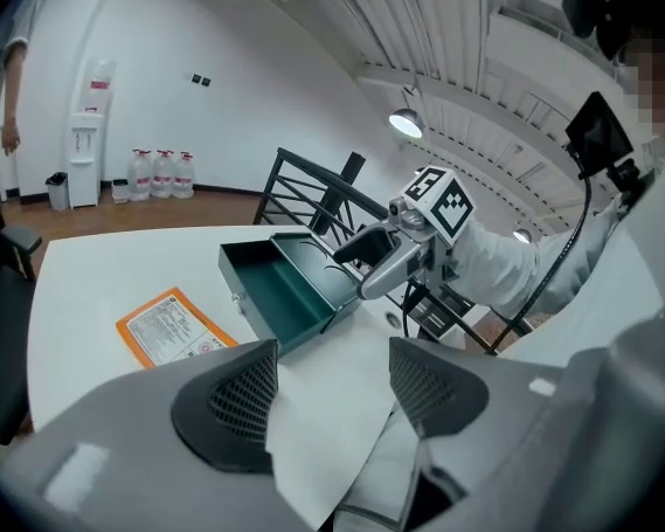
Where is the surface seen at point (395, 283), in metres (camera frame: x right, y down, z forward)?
(0.075, 0.021, 0.203)

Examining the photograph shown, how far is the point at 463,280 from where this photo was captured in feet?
0.88

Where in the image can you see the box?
(281, 285)

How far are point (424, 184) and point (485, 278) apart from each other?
0.20 metres

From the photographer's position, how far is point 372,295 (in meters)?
0.20

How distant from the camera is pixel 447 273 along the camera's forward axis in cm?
25.0

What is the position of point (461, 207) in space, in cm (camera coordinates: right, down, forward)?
(15.9, -7.1, 18.5)

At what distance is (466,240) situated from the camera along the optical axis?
9.01 inches

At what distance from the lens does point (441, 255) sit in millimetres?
204

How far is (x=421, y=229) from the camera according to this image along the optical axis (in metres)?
0.21

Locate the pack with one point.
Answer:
(174, 325)

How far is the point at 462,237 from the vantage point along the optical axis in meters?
0.23

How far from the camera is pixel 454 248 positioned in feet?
0.77
